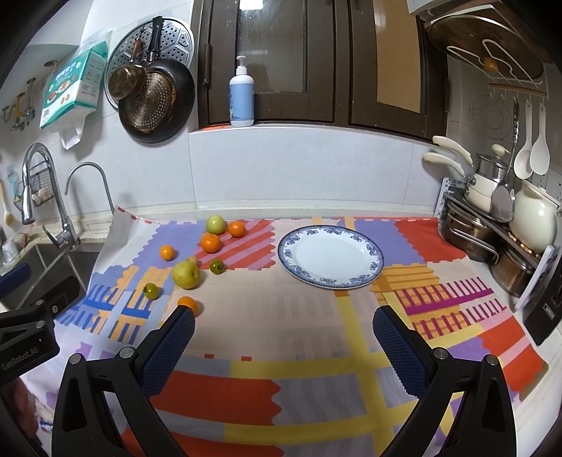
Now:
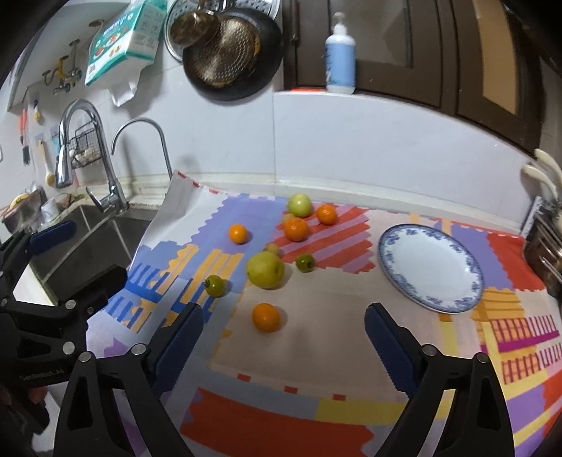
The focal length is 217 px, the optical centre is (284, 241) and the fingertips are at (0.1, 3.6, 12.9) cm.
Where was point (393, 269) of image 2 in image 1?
[290, 262]
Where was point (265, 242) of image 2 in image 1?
[188, 256]
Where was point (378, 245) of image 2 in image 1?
[278, 246]
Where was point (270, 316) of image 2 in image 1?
[189, 306]
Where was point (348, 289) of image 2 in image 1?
[252, 281]
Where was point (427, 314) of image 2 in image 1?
[323, 292]
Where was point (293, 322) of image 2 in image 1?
[208, 310]
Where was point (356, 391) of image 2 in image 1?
[260, 353]
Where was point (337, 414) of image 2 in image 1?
[246, 372]
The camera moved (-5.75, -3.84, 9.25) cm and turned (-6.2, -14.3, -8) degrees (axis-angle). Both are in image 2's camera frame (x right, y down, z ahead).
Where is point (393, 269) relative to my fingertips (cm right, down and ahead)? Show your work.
Match in image 1: (290, 262)
Lens distortion: too large to triangulate
Depth ≈ 29.7 cm
Right of the camera ≈ 16.5 cm
Down from the camera ≈ 4.1 cm
From the fingertips = (right, down, depth) - fingertips = (16.5, 4.1, 29.7) - (0.1, 3.6, 12.9) = (16.4, 0.5, 16.8) cm
Would closing now pinch that exact spot? no
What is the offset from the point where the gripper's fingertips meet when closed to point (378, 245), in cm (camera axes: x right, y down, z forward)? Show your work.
Match in image 1: (278, 246)
Lens distortion: too large to triangulate
Depth ≈ 33.8 cm
Right of the camera ≈ 15.8 cm
Down from the camera ≈ 0.5 cm
From the fingertips = (right, down, depth) - fingertips = (15.8, 0.5, 33.8) - (0.1, 3.6, 12.9) = (15.7, -3.1, 20.9) cm
Would closing now pinch that exact spot? no
